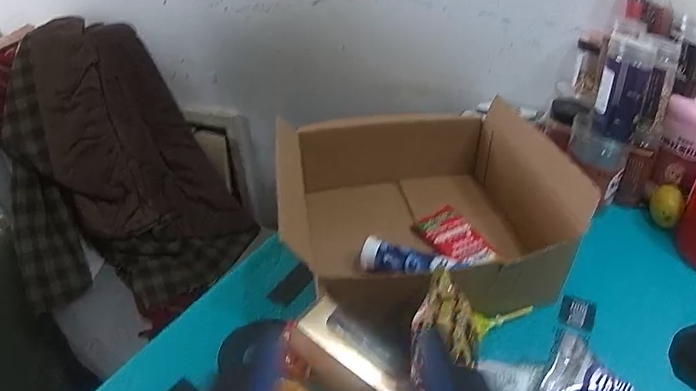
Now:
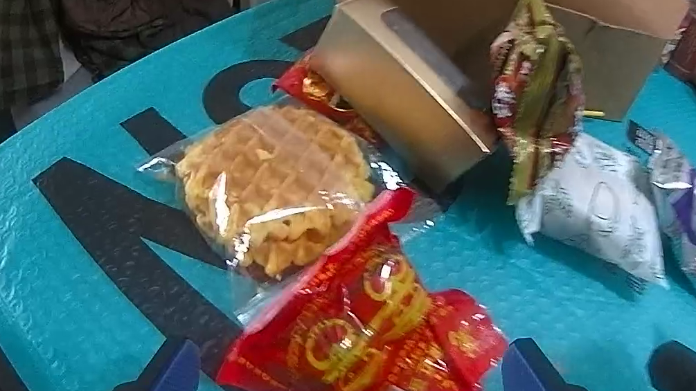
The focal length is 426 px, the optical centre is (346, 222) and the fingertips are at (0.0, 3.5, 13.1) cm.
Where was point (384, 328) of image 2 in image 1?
out of view
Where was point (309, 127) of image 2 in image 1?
out of view
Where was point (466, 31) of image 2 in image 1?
[397, 297]
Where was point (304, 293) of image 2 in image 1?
out of view
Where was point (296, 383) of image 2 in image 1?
out of view
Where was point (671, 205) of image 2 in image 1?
out of view
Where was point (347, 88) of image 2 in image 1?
[313, 366]
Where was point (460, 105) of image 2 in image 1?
[386, 381]
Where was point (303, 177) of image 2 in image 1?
out of view
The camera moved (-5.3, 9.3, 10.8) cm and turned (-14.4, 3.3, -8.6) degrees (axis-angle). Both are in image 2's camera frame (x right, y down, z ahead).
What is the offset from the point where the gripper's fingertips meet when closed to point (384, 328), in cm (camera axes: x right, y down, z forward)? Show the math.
Same point in image 1: out of view, so can't triangulate
Depth ≈ 14.3 cm
Right of the camera = (x − centre x) × depth ÷ focal length = (384 − 346) × 14.3 ÷ 426 = 1.3 cm
Down from the camera = (y − centre y) × depth ÷ focal length = (328 − 222) × 14.3 ÷ 426 = 3.6 cm
From the fingertips = (right, down, depth) − fingertips = (1.3, 3.6, 14.3) − (0.0, 3.5, 13.1) = (1.3, 0.1, 1.2) cm
Would closing now pinch that exact spot? maybe
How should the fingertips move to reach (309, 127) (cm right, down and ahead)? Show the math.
Same point in image 1: out of view, so can't triangulate
Depth ≈ 20.0 cm
Right of the camera = (x − centre x) × depth ÷ focal length = (309 − 346) × 20.0 ÷ 426 = -1.7 cm
Down from the camera = (y − centre y) × depth ÷ focal length = (127 − 222) × 20.0 ÷ 426 = -4.5 cm
From the fingertips = (right, down, depth) − fingertips = (-1.7, -4.5, 20.0) − (0.0, 3.5, 13.1) = (-1.7, -8.0, 6.9) cm
Would closing now pinch that exact spot? no
